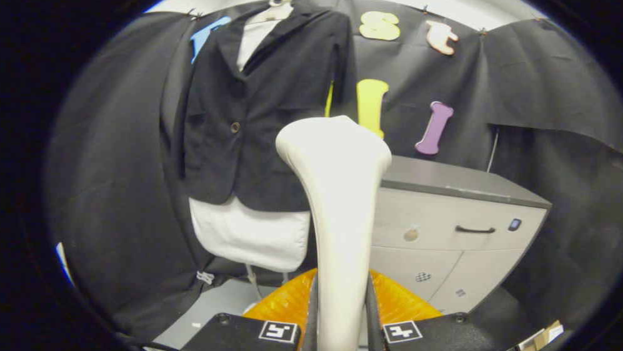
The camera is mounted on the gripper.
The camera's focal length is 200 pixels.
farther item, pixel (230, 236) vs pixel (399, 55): pixel (399, 55)
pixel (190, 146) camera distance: 44.6cm
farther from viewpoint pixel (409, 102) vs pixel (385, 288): pixel (409, 102)
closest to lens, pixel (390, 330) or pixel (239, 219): pixel (390, 330)
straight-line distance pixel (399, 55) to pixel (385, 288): 102.8cm
